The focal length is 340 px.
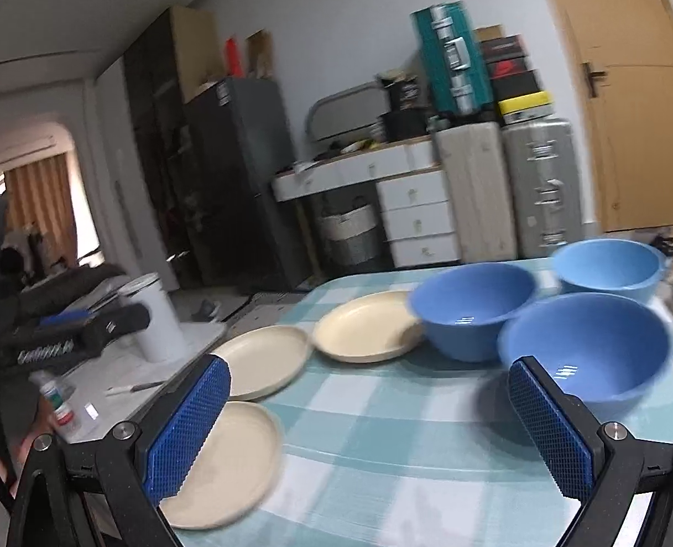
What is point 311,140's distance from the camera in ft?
7.08

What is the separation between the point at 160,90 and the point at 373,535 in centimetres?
278.6

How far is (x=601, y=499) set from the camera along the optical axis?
3.9 centimetres

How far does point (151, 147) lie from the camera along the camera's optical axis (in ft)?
7.56

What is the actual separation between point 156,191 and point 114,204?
0.73 metres

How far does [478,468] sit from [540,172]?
1413 mm

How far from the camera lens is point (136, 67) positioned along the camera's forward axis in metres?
2.08

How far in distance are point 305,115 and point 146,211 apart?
1.57m

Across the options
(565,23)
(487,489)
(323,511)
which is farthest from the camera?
(565,23)

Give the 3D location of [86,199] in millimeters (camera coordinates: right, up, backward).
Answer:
(-2560, 715, -2698)

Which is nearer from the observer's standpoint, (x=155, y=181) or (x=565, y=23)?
(x=565, y=23)

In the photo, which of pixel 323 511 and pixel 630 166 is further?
pixel 630 166

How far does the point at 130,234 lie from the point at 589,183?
11.979ft

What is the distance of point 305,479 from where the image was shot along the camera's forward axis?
288 mm

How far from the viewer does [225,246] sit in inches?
90.12

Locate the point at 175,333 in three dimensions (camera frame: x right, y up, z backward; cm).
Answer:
(-45.3, -16.8, -86.4)

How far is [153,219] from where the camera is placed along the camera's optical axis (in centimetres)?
255.8

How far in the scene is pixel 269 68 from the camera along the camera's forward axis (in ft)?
6.75

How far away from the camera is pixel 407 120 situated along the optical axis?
1.51 meters

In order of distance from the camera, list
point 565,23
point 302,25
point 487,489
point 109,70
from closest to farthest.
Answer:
1. point 487,489
2. point 565,23
3. point 302,25
4. point 109,70

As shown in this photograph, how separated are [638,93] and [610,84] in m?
0.20

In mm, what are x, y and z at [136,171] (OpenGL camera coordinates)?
(-1731, 843, -2448)

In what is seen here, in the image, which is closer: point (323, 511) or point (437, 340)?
point (323, 511)
